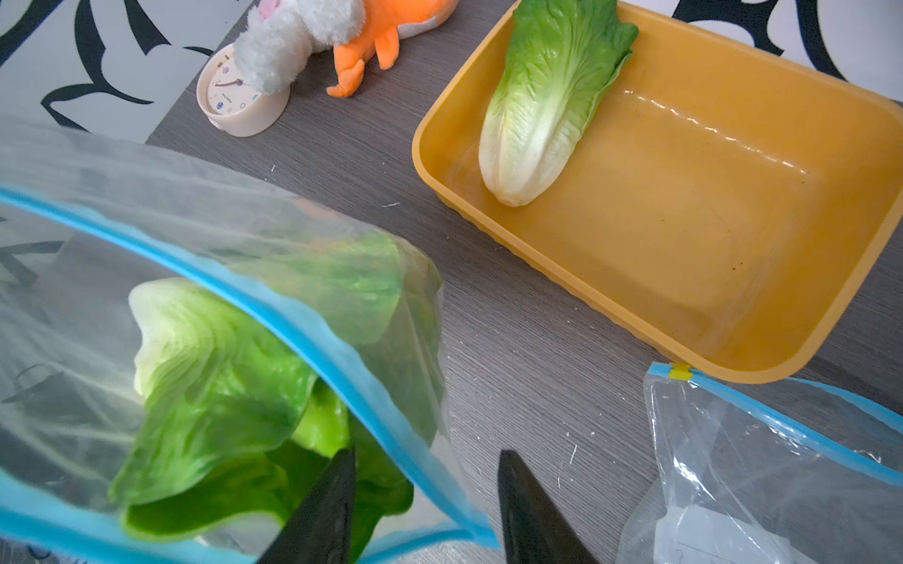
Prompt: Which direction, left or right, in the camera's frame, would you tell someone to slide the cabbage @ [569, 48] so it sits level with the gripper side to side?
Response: left

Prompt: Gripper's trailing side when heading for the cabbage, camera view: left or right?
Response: left

